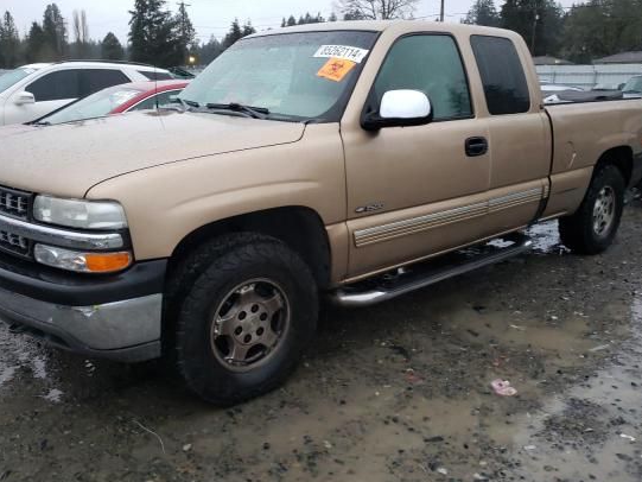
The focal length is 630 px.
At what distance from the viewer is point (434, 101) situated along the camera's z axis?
157 inches

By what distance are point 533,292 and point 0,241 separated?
3.84 metres

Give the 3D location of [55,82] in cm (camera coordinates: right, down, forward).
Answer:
(-381, -227, 891)

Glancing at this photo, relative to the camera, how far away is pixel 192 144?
2.97 meters

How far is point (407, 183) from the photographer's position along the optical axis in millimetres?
3671

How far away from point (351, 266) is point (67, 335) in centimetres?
156

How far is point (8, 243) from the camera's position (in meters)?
2.90

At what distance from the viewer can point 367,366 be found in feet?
12.2

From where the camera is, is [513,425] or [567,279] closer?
[513,425]

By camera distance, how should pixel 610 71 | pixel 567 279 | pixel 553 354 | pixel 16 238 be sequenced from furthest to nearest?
pixel 610 71 → pixel 567 279 → pixel 553 354 → pixel 16 238

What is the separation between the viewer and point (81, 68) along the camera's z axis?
902cm

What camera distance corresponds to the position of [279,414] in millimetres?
3172

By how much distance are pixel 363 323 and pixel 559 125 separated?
7.21 ft

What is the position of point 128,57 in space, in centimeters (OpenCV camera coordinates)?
(-2058, -1963, 6644)

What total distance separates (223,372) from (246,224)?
0.74m

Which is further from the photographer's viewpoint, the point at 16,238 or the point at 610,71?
the point at 610,71

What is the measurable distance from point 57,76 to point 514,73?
686 cm

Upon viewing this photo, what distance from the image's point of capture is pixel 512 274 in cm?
549

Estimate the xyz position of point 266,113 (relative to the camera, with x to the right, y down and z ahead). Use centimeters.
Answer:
(-31, -73, 355)

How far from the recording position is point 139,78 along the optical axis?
9.24 metres

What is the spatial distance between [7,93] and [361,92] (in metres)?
6.82

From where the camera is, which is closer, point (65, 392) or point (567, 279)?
point (65, 392)

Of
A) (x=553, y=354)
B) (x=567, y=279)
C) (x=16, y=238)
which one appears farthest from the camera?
(x=567, y=279)
